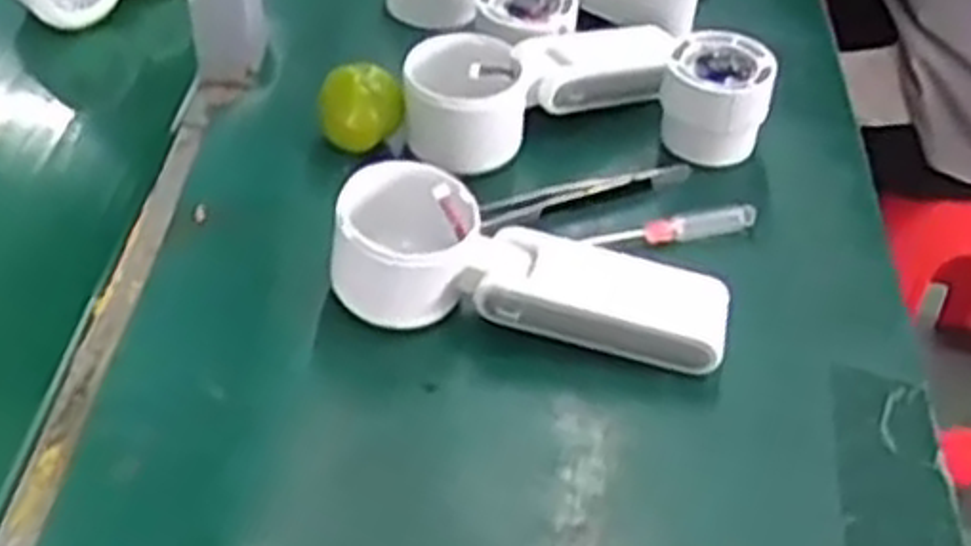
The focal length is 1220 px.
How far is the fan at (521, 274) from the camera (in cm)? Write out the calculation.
Opposite edges: (332, 234), (731, 297)
Real size ≈ 17.0 cm
Size in the image = √((731 - 332)² + (297 - 234)²) = 404 px
Distance from the camera = focal length · real size / size in the image = 1220 · 17.0 / 404 = 51.3 cm
